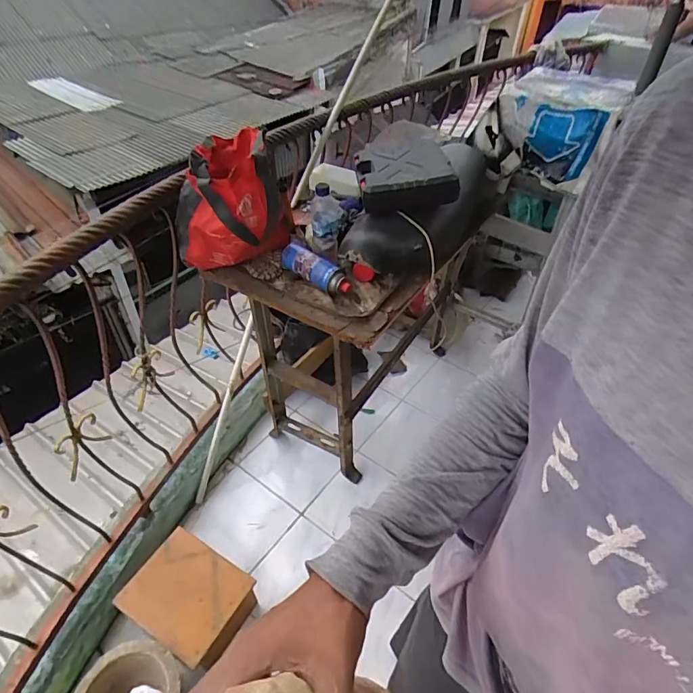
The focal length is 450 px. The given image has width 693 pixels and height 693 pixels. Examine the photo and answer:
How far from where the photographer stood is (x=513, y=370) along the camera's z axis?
1.172 ft

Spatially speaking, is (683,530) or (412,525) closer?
(683,530)

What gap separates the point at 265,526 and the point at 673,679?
1367 millimetres

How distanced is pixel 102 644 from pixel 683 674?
140.0cm

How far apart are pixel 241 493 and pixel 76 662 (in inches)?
23.40

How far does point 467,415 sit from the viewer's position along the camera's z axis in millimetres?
394

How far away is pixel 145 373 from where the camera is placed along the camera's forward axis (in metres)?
1.334

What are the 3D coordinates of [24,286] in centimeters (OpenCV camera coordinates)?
(-55.0, -10.2, 77.5)

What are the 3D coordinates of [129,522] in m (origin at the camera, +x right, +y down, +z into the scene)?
(-0.609, 0.495, 1.271)

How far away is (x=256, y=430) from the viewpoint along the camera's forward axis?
164.9 cm

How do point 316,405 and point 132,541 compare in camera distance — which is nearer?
point 132,541

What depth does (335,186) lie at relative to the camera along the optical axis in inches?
55.14

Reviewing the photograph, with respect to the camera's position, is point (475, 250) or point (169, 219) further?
point (475, 250)

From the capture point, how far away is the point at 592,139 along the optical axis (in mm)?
1360

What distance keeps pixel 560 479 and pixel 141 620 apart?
1233 millimetres

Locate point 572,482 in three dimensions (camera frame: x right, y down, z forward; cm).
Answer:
(11.7, 7.1, 23.5)

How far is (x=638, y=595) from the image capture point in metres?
0.209

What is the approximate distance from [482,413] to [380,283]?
731 millimetres

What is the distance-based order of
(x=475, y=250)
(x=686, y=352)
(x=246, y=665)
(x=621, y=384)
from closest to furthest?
(x=686, y=352), (x=621, y=384), (x=246, y=665), (x=475, y=250)

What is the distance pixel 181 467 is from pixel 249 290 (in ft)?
2.189

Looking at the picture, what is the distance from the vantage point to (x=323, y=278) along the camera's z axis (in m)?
1.062

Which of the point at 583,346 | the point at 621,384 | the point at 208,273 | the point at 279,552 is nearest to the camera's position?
the point at 621,384

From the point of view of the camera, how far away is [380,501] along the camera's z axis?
0.363m
